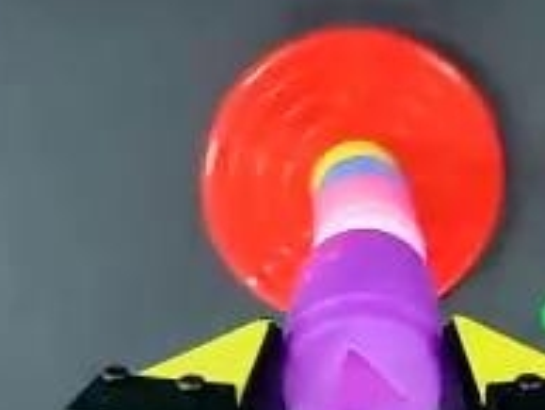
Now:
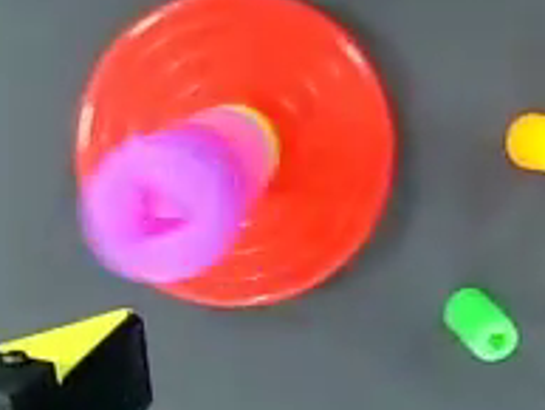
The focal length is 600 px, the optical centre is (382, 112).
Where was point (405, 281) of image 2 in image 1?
[508, 286]
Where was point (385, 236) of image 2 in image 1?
[490, 250]
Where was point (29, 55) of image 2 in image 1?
[137, 98]
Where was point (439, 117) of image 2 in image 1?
[536, 139]
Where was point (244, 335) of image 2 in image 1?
hidden
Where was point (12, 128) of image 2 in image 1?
[124, 171]
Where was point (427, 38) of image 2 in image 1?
[524, 67]
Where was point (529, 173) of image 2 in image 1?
out of view
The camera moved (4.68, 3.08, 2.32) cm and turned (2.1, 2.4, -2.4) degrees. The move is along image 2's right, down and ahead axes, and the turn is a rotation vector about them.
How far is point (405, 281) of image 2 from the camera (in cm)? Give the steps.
Same point in image 1: (508, 286)
Lens distortion: too large to triangulate
Depth by eye ≈ 34.0 cm
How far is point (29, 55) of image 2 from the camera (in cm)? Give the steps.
Same point in image 1: (137, 98)
Lens distortion: too large to triangulate
Depth by eye ≈ 30.5 cm
